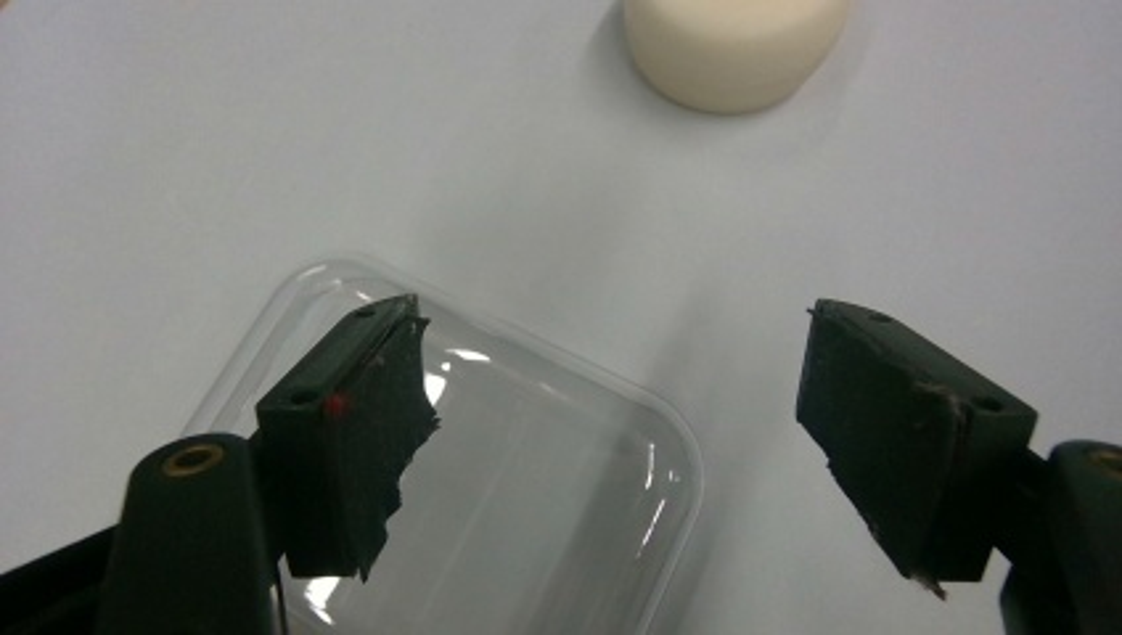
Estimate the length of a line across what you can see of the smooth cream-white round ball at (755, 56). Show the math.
True size ≈ 5.6 cm
Endpoints: (633, 56), (824, 56)
Apparent size = 824 - 633 = 191 px
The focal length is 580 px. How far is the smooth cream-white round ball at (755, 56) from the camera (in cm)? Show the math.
Depth = focal length × true size / apparent size = 580 × 5.6 / 191 = 17.0 cm
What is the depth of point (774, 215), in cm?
17.6
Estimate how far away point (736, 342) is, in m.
0.166
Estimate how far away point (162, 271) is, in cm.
19.8
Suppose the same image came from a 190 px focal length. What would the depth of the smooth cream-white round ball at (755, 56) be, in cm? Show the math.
Depth = focal length × true size / apparent size = 190 × 5.6 / 191 = 5.6 cm
